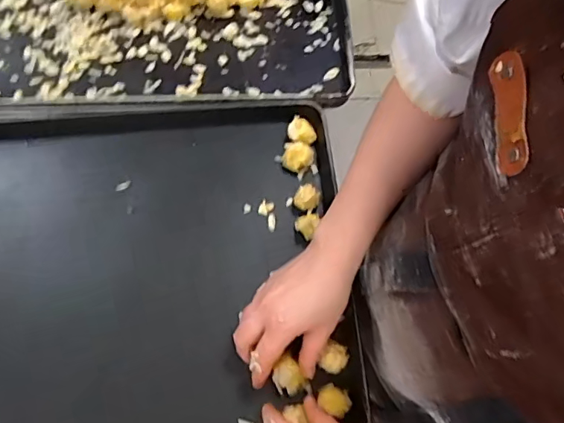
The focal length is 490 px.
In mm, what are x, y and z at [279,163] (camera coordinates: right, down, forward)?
(-4, -61, 620)

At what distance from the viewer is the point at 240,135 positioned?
63.0cm

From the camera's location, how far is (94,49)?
674 millimetres

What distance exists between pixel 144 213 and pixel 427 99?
1.213ft

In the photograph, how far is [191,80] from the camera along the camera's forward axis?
0.656 metres

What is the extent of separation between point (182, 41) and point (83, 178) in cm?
23.5

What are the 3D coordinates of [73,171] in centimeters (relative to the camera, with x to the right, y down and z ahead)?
(-25.6, -4.9, 60.5)

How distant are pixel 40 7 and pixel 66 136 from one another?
0.232 m

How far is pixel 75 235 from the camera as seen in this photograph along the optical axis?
58.6 cm

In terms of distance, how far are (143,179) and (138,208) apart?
3.6cm

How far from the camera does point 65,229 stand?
58.6 centimetres

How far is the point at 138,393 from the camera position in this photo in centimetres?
52.1

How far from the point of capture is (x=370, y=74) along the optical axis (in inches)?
65.77

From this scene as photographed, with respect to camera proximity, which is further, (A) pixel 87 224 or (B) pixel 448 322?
(A) pixel 87 224

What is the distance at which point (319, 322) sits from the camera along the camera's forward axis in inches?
17.46

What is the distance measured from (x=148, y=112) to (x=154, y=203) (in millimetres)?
115

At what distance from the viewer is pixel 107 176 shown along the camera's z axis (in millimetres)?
603

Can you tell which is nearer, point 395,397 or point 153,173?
point 395,397

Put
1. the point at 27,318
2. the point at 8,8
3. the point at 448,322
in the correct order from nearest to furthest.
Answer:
1. the point at 448,322
2. the point at 27,318
3. the point at 8,8

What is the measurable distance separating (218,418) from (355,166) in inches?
11.34

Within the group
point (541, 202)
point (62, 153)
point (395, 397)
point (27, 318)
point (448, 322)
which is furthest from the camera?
point (62, 153)

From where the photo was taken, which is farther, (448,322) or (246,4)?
(246,4)

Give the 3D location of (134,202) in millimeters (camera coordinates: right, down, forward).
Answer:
(-181, -11, 603)
